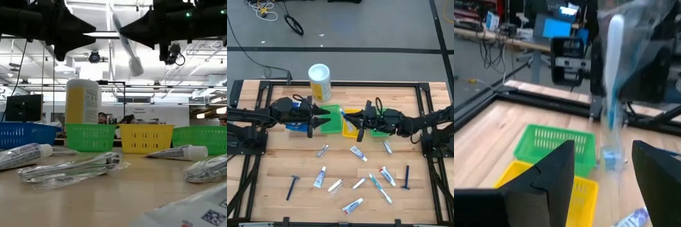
Input: How big is the gap between the gripper tips and the toothbrush @ (613, 89)?
A: 10.7 centimeters
B: 5.6 centimeters
C: 20.5 centimeters
Output: B
